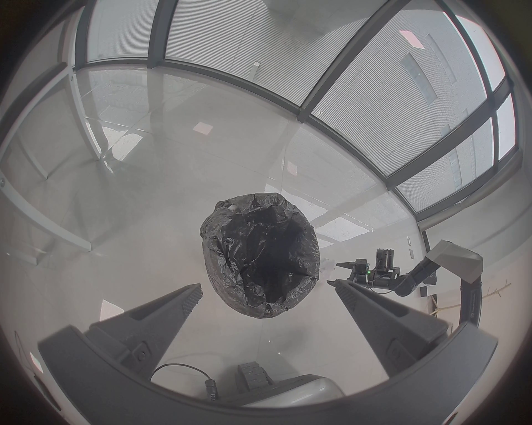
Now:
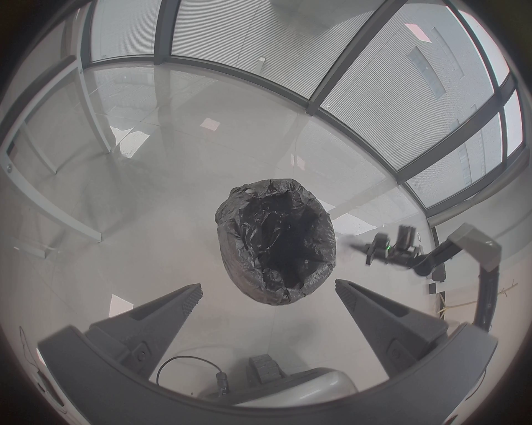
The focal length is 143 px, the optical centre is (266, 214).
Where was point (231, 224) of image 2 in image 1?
[214, 241]
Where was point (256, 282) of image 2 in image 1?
[238, 298]
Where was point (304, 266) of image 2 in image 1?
[288, 279]
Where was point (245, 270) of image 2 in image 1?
[227, 286]
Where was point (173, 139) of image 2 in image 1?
[162, 147]
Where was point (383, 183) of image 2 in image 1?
[373, 188]
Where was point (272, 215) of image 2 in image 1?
[258, 227]
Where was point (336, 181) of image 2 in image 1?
[326, 188]
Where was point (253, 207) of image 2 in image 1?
[237, 222]
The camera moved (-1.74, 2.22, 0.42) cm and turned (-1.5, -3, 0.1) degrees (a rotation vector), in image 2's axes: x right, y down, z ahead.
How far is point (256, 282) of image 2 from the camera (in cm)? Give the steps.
In image 1: (238, 298)
Lens distortion: too large to triangulate
Depth by eye ≈ 20.1 cm
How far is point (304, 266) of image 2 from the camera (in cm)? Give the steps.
In image 1: (288, 279)
Lens distortion: small
With the camera's turn undone = (288, 279) rotated by (1.5, 3, -0.1) degrees = (296, 275)
Parallax in y = 275 - 266 = 9 px, too small to triangulate
Depth by eye ≈ 27.2 cm
